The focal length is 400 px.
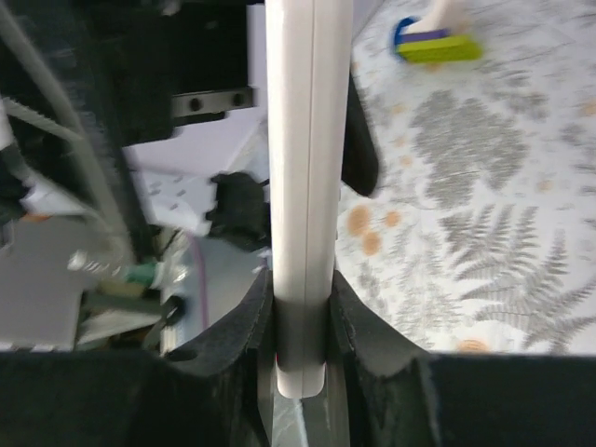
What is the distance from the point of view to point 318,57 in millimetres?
75

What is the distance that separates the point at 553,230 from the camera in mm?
306

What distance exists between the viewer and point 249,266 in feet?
2.238

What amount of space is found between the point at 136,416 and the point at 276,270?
0.076 meters

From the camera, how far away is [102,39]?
132 millimetres

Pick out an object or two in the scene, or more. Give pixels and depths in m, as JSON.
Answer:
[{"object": "remote control", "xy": [307, 139], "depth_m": 0.083}, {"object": "yellow-green marker", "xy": [437, 45], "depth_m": 0.416}]

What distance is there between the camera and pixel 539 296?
303mm

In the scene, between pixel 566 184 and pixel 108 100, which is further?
pixel 566 184

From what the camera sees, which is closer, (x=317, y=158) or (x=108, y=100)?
(x=317, y=158)

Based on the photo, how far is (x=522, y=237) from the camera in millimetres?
324

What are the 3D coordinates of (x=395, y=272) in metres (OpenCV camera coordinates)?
(0.103, 0.052, 0.424)

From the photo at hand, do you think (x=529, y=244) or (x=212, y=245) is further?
(x=212, y=245)

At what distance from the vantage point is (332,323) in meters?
0.097

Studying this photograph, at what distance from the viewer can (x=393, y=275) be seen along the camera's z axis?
426 millimetres

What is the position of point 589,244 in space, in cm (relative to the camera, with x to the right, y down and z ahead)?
(21.0, 1.5, 28.4)

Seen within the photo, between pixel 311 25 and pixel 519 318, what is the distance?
1.028 ft

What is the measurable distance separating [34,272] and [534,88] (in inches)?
86.29

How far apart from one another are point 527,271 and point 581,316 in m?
0.049
